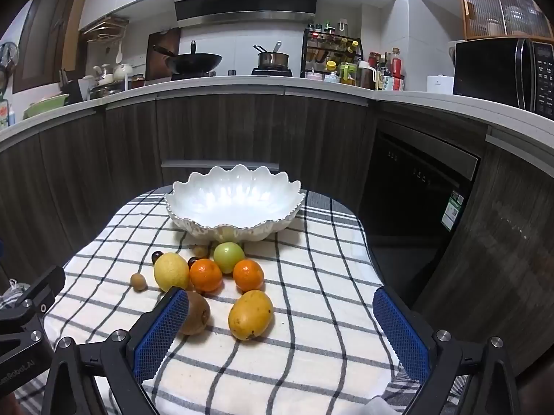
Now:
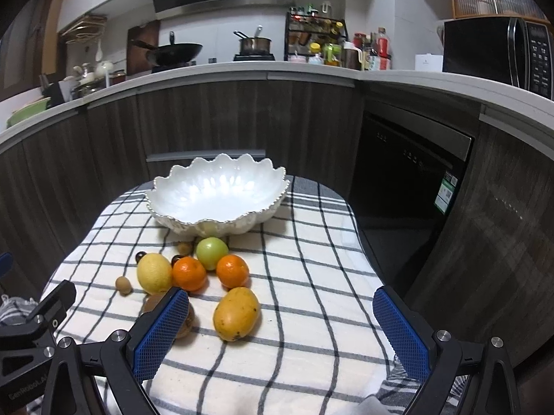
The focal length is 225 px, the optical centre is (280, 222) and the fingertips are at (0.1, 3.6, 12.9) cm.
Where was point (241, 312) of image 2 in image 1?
[256, 312]
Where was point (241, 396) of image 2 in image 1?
[251, 393]
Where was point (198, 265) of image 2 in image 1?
[215, 268]
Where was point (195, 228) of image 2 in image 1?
[214, 232]
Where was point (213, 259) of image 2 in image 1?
[230, 263]
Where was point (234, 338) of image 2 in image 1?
[248, 337]
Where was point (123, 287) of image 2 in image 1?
[138, 283]
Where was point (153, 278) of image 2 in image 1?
[171, 276]
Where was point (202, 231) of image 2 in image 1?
[220, 236]
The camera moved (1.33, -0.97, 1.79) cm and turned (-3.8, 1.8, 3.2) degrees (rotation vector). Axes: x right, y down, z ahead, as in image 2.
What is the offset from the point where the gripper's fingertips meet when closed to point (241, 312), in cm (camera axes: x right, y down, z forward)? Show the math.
Same point in image 1: (256, 312)
Lens distortion: small
Without the rotation = (256, 312) rotated by (3.8, -1.8, -3.2) degrees = (254, 297)
Shift in y = 297 − 312 = -15 px
Pixels from centre = 297 − 222 = 75 px
Depth = (focal length × move down − pixels from centre × move ahead) / shift = (225 × (-0.97) − 75 × 1.79) / (-15) = (-218.25 − 134.25) / (-15) = -352.5 / (-15) = 23.5 cm
Right of the camera ≈ -4.4 cm
Down from the camera ≈ 10.1 cm
Offset = (right, down, depth) − fingertips = (-4.4, 10.1, 23.5) − (0.1, 3.6, 12.9) = (-4.5, 6.5, 10.6) cm
Between the fingers? no
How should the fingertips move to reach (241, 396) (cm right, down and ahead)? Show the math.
Same point in image 1: (251, 393)
Lens distortion: too large to triangulate
Depth by eye ≈ 17.3 cm
Right of the camera ≈ -3.9 cm
Down from the camera ≈ 17.6 cm
Offset = (right, down, depth) − fingertips = (-3.9, 17.6, 17.3) − (0.1, 3.6, 12.9) = (-4.0, 14.0, 4.4) cm
Between the fingers? no
